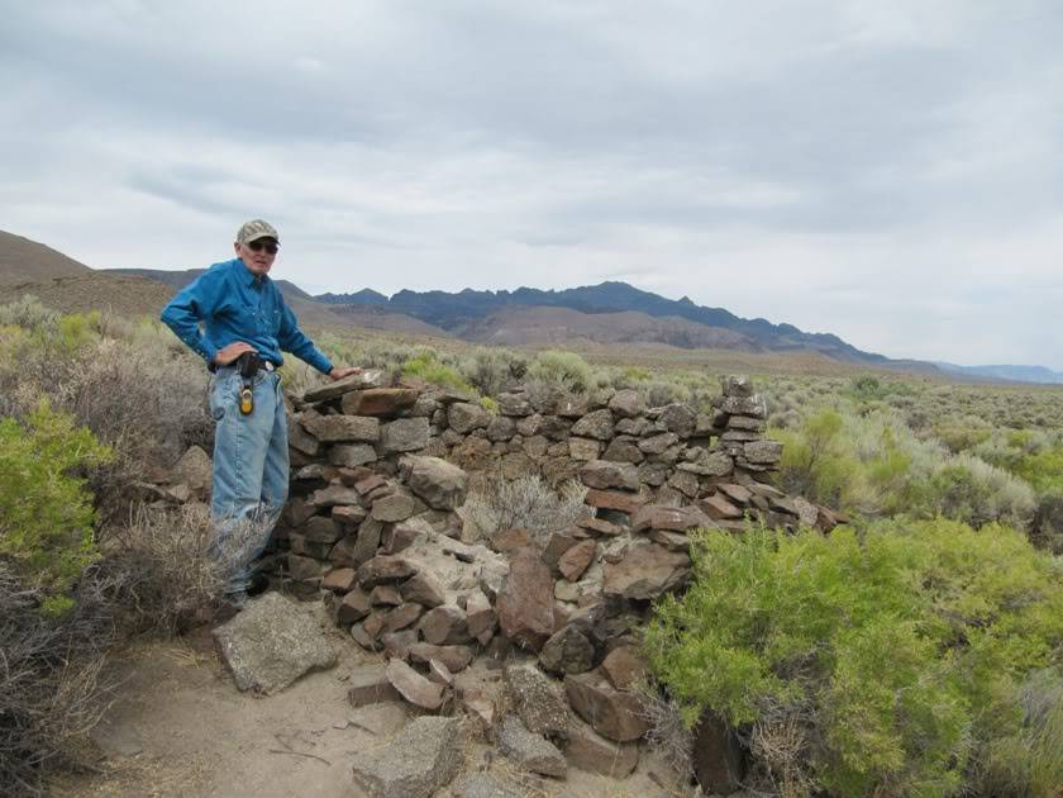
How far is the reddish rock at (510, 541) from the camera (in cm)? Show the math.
Edge pixels: (489, 544), (531, 538)
Physical size ≈ 34.5 cm
Size in pixels = √((531 - 489)² + (544 - 538)²) = 42 px
Focal length ≈ 670 px
Distance from the camera = focal length · physical size / size in pixels = 670 · 34.5 / 42 = 550.4 cm
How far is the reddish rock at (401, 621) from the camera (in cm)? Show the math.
Edge pixels: (383, 626), (424, 612)
Physical size ≈ 29.5 cm
Size in pixels = √((424 - 383)² + (626 - 612)²) = 43 px
Distance from the camera = focal length · physical size / size in pixels = 670 · 29.5 / 43 = 459.7 cm
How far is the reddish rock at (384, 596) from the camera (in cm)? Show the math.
Edge pixels: (370, 596), (401, 596)
Physical size ≈ 21.9 cm
Size in pixels = 401 - 370 = 31 px
Distance from the camera = focal length · physical size / size in pixels = 670 · 21.9 / 31 = 473.3 cm
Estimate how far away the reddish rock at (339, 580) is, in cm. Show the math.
Edge pixels: (322, 581), (355, 581)
Physical size ≈ 24.7 cm
Size in pixels = 355 - 322 = 33 px
Distance from the camera = focal length · physical size / size in pixels = 670 · 24.7 / 33 = 501.5 cm
